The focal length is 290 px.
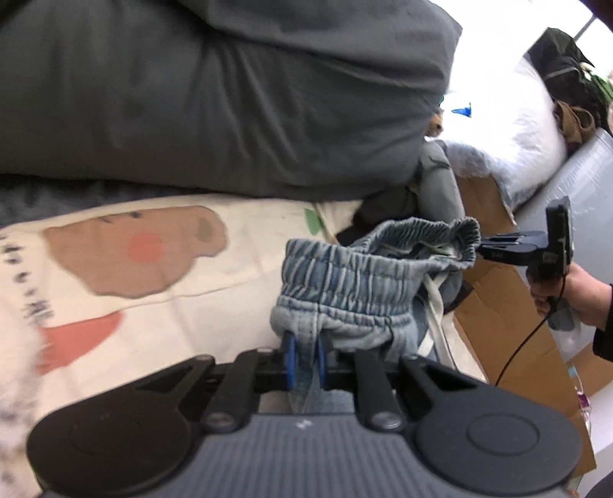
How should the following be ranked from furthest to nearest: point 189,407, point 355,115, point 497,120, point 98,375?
point 497,120 → point 355,115 → point 98,375 → point 189,407

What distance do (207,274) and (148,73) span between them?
0.206m

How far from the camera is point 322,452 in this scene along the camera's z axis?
1.92 inches

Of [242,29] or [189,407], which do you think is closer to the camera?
[189,407]

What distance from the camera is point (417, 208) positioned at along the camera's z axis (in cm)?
53.3

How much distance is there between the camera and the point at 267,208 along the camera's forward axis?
1.292ft

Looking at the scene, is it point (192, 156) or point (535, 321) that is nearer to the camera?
point (192, 156)

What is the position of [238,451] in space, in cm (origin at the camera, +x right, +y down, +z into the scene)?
(-1.4, 3.9, 4.9)

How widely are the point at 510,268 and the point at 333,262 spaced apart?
2.388 feet

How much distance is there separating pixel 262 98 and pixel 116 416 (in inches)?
12.40

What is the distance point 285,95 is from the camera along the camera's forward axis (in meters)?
0.286

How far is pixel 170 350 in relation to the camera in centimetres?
19.9

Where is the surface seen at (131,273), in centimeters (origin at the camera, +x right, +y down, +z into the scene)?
(-15.1, 0.6, 21.1)

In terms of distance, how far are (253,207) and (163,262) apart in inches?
6.68

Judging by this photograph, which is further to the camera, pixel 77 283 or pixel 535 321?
pixel 535 321

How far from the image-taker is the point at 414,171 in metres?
0.516

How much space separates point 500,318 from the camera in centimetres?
64.2

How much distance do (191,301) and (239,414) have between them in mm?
199

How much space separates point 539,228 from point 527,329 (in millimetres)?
285

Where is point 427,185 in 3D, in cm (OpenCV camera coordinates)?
(24.5, -16.4, 51.0)

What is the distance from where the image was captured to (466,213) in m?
0.692

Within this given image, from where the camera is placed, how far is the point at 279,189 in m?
0.402

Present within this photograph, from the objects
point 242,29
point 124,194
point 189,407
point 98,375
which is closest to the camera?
point 189,407
